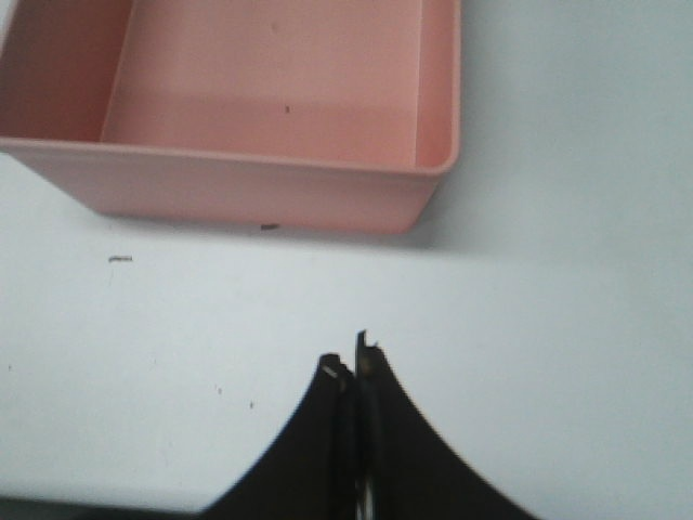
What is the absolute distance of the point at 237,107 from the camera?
0.390 meters

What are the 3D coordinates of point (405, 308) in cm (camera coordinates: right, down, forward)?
(4.0, 3.9, 34.5)

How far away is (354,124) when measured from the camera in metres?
0.387

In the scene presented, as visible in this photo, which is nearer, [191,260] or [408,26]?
[191,260]

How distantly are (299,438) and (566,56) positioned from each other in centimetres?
41.1

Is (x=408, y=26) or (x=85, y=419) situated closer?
(x=85, y=419)

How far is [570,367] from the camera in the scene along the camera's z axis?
0.333 metres

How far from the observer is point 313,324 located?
0.341m

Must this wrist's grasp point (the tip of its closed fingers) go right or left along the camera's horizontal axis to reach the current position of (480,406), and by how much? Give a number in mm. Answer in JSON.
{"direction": "right", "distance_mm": 80}

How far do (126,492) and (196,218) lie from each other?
169 millimetres

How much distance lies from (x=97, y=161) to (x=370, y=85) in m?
0.205

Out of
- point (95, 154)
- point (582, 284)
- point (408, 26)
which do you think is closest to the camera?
point (95, 154)

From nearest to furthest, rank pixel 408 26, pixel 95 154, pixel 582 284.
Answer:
pixel 95 154, pixel 582 284, pixel 408 26

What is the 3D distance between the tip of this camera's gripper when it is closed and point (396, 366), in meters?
0.222

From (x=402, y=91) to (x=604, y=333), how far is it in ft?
0.709

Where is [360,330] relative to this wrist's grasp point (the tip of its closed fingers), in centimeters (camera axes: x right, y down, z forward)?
(0.8, 2.1, 22.3)

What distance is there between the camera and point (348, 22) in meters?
0.414

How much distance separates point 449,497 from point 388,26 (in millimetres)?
403

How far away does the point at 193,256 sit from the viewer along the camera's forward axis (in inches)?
14.02

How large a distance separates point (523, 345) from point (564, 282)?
5.2 cm

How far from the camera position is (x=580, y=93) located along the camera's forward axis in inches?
15.72

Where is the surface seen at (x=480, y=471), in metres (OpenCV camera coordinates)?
(0.080, 0.130, 0.312)

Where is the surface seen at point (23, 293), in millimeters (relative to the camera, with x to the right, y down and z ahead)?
(-206, 29, 348)

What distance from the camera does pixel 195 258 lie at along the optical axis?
35.6 cm

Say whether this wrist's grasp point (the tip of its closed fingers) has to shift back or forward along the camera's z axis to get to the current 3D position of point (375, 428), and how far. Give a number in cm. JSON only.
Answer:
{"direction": "back", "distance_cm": 3.4}

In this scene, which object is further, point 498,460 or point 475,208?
point 475,208

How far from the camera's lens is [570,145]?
38.5 centimetres
